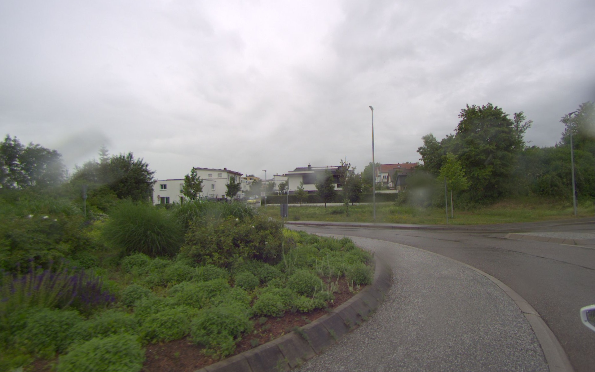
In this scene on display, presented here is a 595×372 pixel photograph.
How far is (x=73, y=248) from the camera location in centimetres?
545

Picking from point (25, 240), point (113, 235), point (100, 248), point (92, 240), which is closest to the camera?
point (25, 240)

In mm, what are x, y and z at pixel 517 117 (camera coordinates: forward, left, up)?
(36277, -25823, 8038)

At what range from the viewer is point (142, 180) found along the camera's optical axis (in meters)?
38.6

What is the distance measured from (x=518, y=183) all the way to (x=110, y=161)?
45.1m

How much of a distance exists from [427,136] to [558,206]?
69.0 feet

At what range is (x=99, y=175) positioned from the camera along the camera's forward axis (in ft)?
114

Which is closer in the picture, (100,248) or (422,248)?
(100,248)

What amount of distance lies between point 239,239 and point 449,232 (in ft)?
42.8

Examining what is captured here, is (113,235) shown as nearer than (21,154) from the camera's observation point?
Yes

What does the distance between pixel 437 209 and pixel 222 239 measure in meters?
31.7

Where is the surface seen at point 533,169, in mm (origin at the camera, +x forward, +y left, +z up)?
(31009, -23708, 1815)

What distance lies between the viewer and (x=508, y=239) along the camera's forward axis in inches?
462

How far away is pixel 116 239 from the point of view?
5.99 m

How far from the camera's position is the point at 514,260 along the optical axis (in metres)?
7.63

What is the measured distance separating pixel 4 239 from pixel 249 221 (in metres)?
3.72

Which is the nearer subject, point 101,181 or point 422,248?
point 422,248

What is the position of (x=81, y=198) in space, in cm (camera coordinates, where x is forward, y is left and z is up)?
(2938, 2100, -97)

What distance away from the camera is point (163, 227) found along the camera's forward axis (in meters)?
6.26

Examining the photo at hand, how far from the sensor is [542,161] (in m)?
31.0

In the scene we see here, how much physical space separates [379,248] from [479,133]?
27687mm

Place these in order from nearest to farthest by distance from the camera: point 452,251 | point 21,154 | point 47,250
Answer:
point 47,250 < point 452,251 < point 21,154

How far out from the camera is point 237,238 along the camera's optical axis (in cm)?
552
